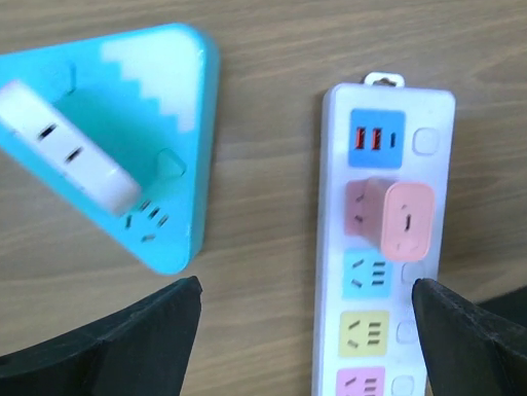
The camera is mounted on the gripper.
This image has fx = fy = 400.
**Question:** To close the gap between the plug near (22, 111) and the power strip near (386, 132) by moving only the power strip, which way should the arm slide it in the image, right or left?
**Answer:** left

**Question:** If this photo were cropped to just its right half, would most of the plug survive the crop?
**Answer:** no

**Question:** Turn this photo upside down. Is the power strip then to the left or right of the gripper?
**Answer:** left

